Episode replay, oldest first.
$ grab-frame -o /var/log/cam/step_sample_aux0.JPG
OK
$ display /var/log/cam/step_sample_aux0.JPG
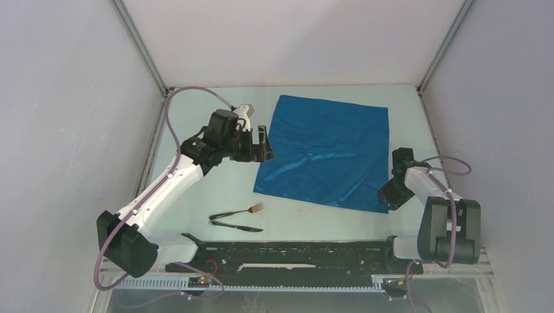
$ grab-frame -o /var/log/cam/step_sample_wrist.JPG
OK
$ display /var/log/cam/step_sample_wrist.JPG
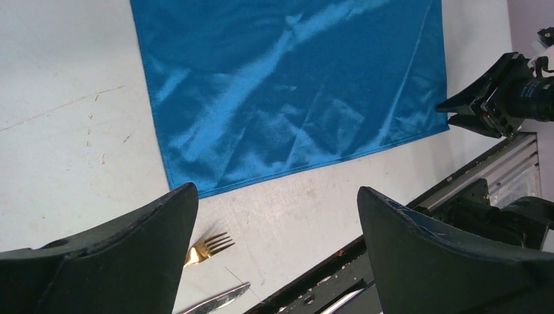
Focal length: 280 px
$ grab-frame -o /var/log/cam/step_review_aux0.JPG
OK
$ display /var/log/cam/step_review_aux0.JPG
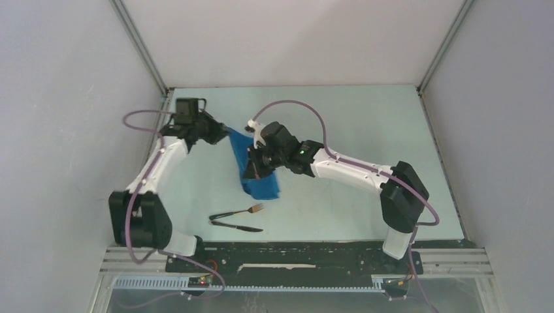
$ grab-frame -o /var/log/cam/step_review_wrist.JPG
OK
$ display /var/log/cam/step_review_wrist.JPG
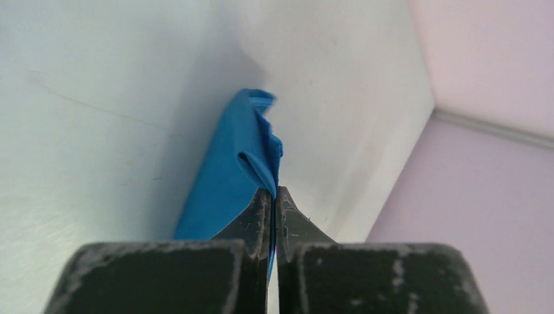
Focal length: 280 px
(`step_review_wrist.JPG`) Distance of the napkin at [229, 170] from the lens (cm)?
The depth is 31.2 centimeters.
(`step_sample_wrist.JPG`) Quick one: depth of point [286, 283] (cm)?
The camera is 39.3 centimeters from point [286, 283].
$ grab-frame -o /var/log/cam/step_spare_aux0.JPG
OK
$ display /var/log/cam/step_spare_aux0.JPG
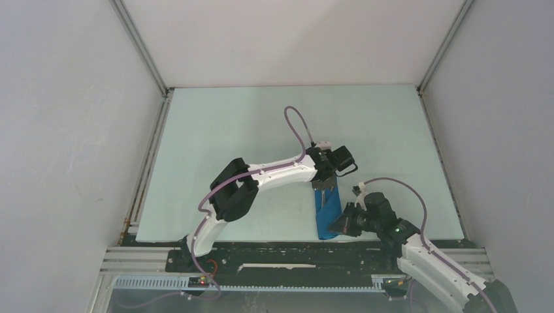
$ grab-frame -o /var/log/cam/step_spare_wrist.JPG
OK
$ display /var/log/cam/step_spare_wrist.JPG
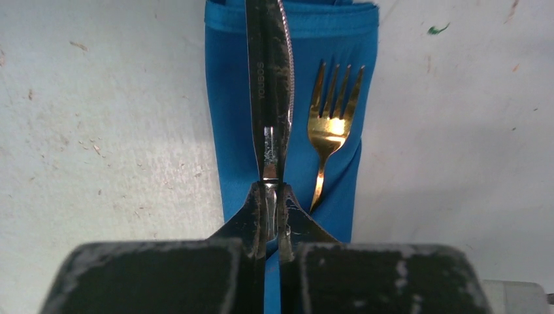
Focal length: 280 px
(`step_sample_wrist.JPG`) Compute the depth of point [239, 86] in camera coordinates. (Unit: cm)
The depth is 33.7 centimeters.
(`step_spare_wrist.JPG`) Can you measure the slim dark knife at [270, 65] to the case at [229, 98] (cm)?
About 4.7 centimeters.
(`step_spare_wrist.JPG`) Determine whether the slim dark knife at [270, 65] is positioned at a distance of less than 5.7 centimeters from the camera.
nope
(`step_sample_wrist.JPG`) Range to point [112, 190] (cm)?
Roughly 29.0 centimeters.
